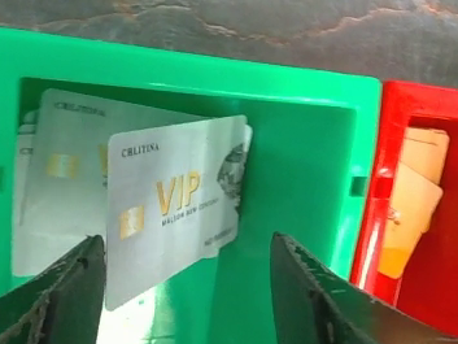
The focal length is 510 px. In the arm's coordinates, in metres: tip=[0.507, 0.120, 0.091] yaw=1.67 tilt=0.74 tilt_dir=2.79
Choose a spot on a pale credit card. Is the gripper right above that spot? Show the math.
Pale credit card: pixel (175, 178)
Where the gripper would land: (149, 215)
Gap right in the image ≈ 0.012 m
Gap up in the image ≈ 0.011 m
Image right, in the arm's axes = (cos(yaw), sin(yaw)) = (cos(1.67), sin(1.67)) = (-0.099, 0.995)
Image up, in the arm's axes = (-sin(yaw), cos(yaw)) = (-0.995, -0.099)
Move = gap right * image right + gap up * image up = 0.012 * (-0.099, 0.995) + 0.011 * (-0.995, -0.099) = (-0.012, 0.011) m
Goal = tip + move = (0.507, 0.120) + (-0.012, 0.011) = (0.495, 0.131) m
Length of the move = sqrt((-0.012)^2 + 0.011^2) = 0.016 m
Lined up (within 0.02 m)? 0.016 < 0.02, so yes
